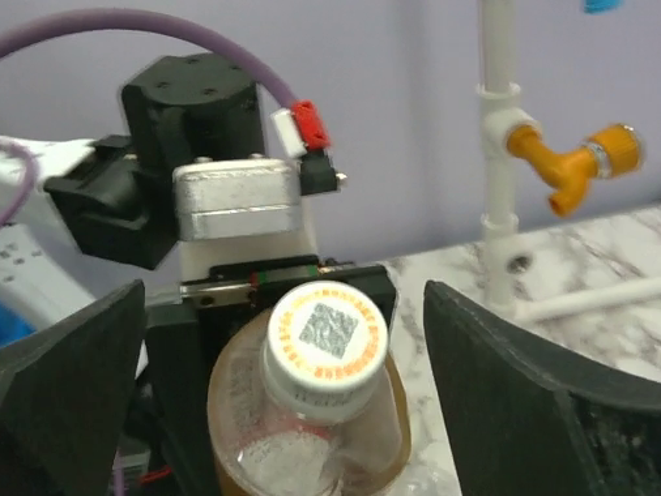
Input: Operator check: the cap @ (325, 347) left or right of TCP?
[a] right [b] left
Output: [a] right
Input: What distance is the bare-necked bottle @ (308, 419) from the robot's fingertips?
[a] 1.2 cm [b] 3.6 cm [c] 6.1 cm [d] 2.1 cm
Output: [b] 3.6 cm
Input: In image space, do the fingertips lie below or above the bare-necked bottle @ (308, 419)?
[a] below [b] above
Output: [b] above
